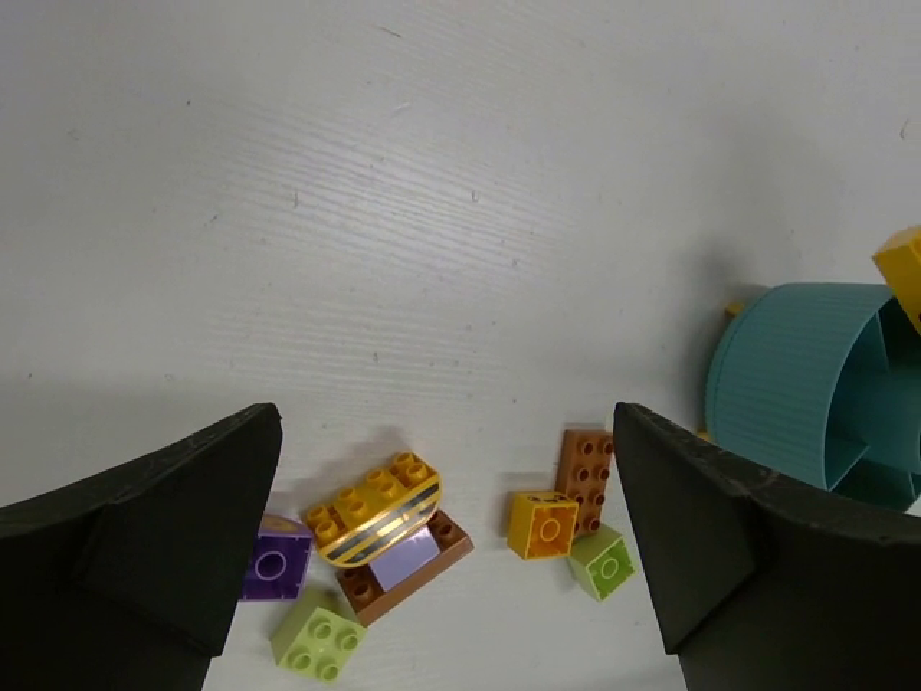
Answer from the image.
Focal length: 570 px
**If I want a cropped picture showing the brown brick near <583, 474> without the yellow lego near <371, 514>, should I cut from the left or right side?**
left

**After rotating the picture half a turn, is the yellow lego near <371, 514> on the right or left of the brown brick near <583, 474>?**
right

